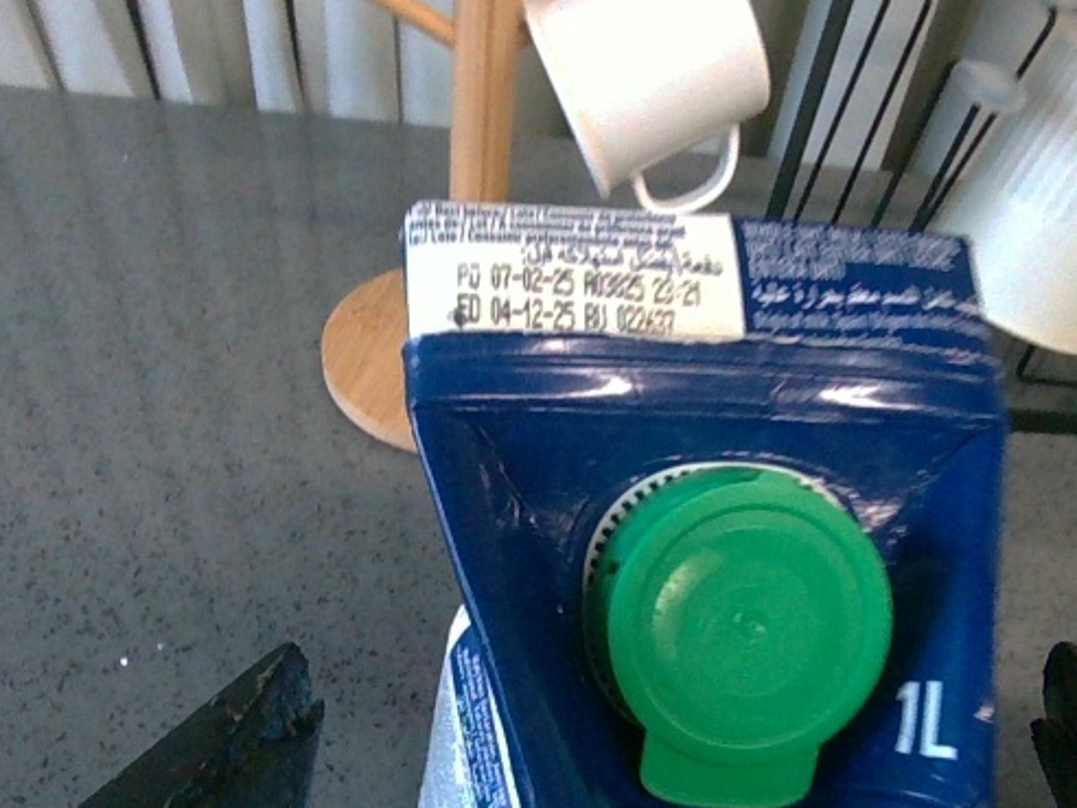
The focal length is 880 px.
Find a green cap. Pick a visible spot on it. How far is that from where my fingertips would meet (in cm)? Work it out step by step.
Where the fingertips would meet: at (661, 658), depth ≈ 10.2 cm
Green cap: at (740, 625), depth ≈ 8.1 cm
Forward = object depth - fingertip depth = 8.1 - 10.2 = -2.1 cm
Right of the fingertips ≈ 0.6 cm
Down from the fingertips ≈ -0.7 cm
Straight-line distance = sqrt(forward^2 + right^2 + down^2) = sqrt((-2.1)^2 + 0.6^2 + (-0.7)^2) = 2.3 cm
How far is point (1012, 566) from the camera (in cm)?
34.6
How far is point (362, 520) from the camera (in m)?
0.32
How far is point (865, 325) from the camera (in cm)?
9.4
